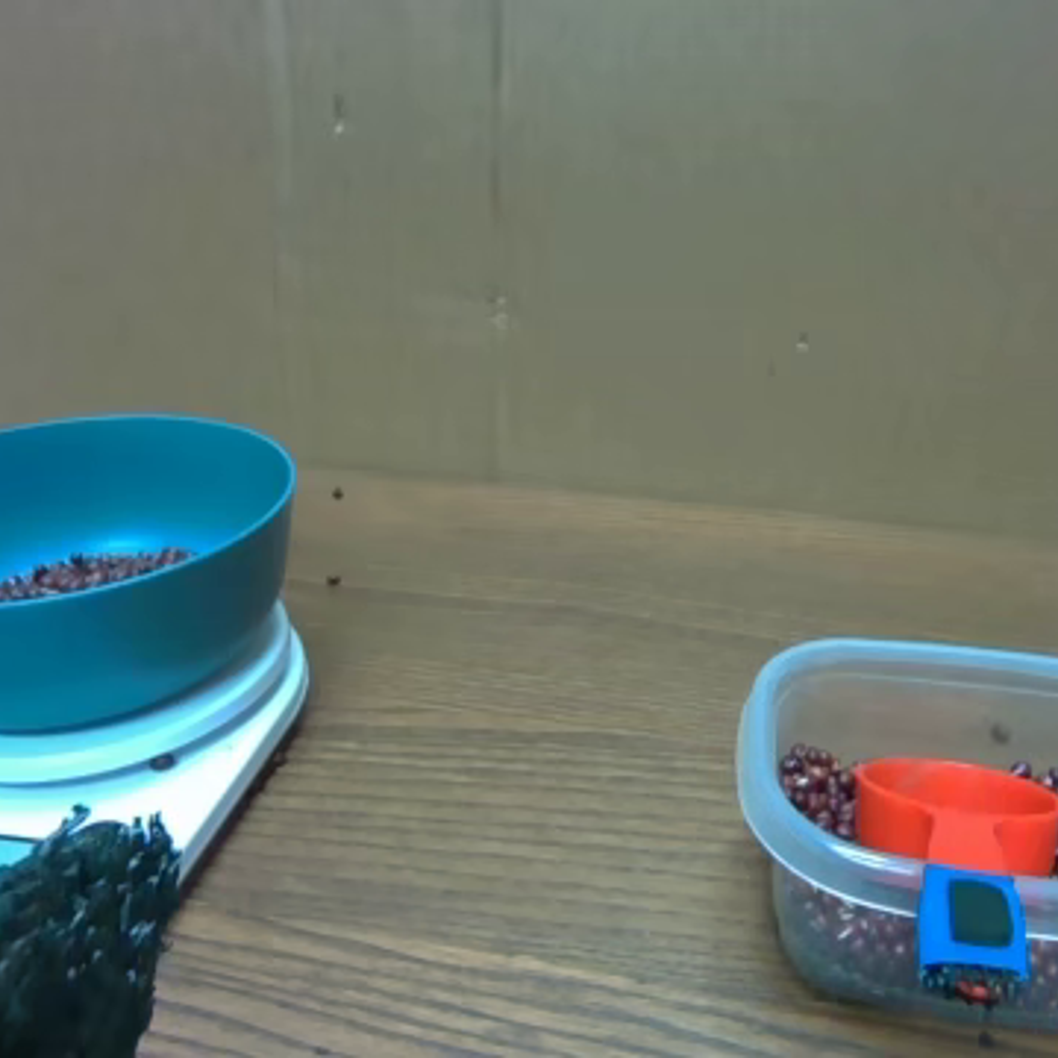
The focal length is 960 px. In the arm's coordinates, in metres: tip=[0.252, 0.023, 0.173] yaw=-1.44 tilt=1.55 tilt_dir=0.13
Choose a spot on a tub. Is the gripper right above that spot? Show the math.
Tub: at (827, 880)
Spot straight below the gripper: below the image
Gap right in the image ≈ 0.055 m
Gap up in the image ≈ 0.115 m
Image right, in the arm's axes = (cos(yaw), sin(yaw)) = (cos(-1.44), sin(-1.44)) = (0.130, -0.991)
Image up, in the arm's axes = (-sin(yaw), cos(yaw)) = (0.991, 0.130)
Move = gap right × image right + gap up × image up = 0.055 × (0.130, -0.991) + 0.115 × (0.991, 0.130) = (0.121, -0.040) m
New position = tip + move = (0.252, 0.023) + (0.121, -0.040) = (0.373, -0.017) m
Length of the move = √(0.121² + (-0.040)²) = 0.127 m
Lined up (within 0.02 m)? 0.127 ≥ 0.02, so no
